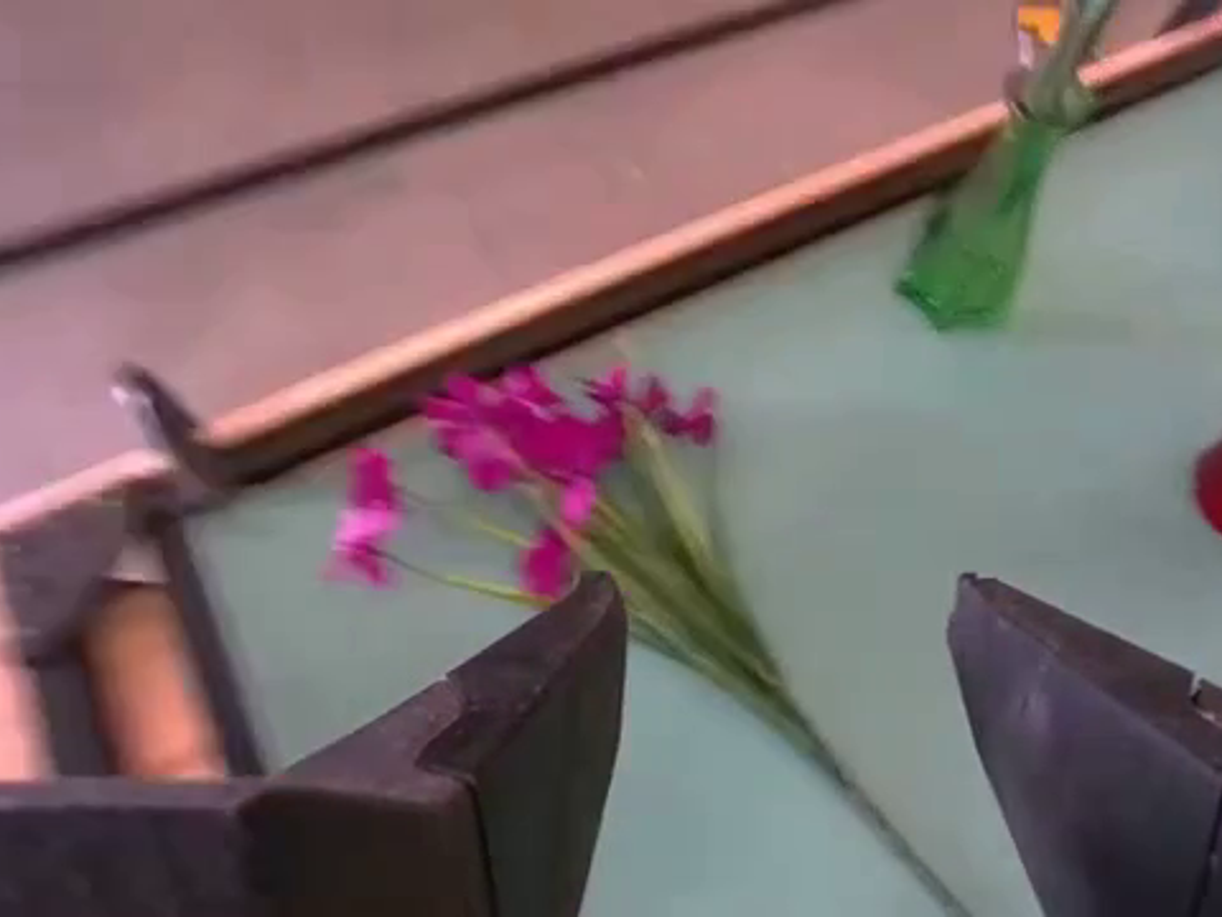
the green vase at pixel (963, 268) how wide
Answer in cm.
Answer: approximately 4.6 cm
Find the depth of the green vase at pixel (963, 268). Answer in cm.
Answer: approximately 40.9 cm
